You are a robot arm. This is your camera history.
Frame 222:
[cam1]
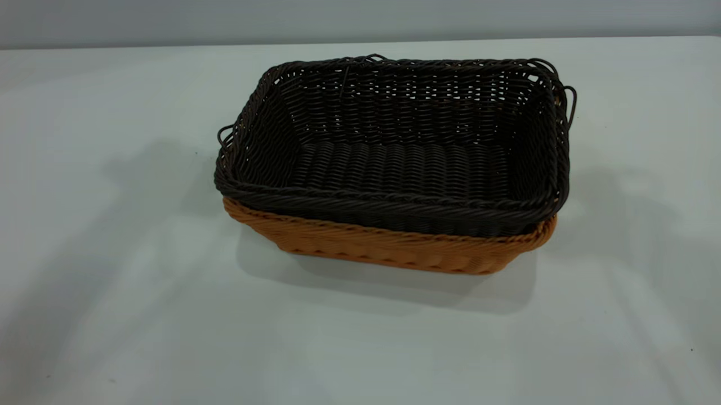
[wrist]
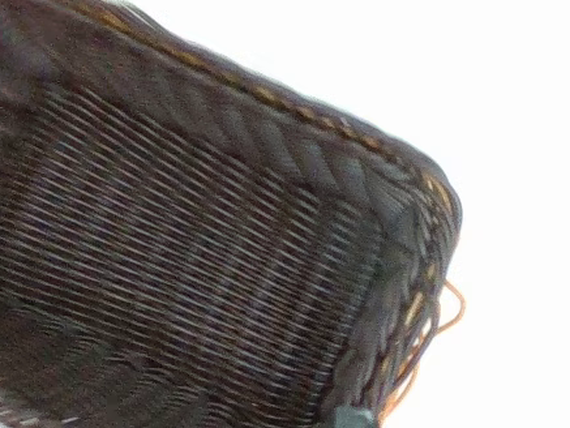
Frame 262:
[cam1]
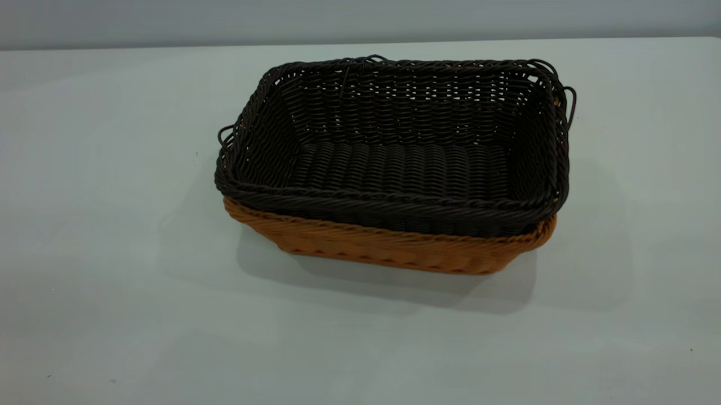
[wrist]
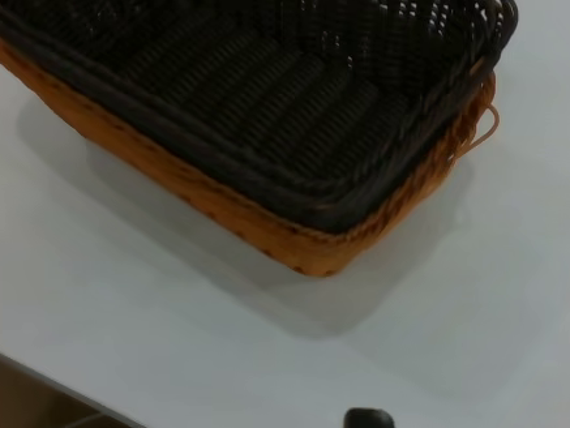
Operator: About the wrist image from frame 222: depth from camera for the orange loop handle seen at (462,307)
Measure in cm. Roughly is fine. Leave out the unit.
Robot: 48
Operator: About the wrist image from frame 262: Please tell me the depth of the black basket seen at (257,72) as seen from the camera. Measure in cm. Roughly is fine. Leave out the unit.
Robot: 59
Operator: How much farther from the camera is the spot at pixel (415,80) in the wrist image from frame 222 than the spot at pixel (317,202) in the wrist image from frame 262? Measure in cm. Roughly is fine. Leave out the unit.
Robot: 10
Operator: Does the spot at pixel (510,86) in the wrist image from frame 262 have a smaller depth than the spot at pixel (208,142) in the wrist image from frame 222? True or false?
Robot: False.
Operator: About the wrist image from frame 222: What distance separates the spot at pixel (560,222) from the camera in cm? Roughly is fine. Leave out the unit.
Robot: 47
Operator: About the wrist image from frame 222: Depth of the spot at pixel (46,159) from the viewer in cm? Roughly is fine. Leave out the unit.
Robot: 50
